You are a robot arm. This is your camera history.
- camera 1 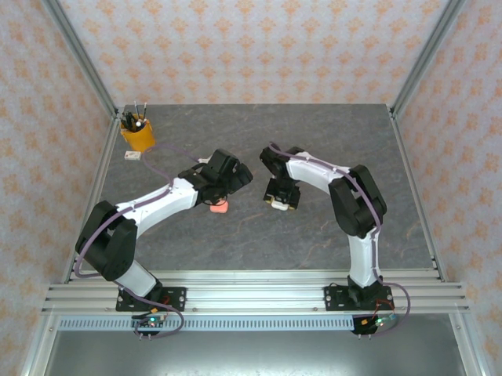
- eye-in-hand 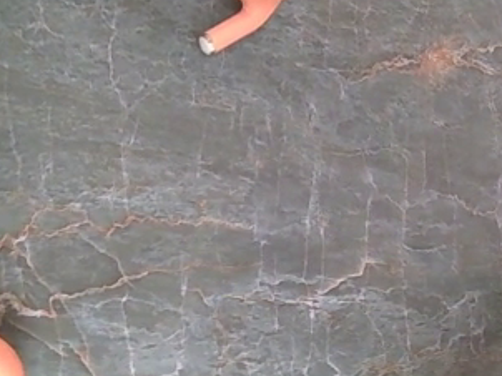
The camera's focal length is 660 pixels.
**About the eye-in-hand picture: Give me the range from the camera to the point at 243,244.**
193 mm.

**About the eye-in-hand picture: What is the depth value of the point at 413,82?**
214 mm.

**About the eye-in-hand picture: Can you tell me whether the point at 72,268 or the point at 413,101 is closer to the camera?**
The point at 72,268.

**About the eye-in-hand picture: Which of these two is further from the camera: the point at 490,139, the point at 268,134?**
The point at 490,139.

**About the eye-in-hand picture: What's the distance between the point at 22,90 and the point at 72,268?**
46 mm.

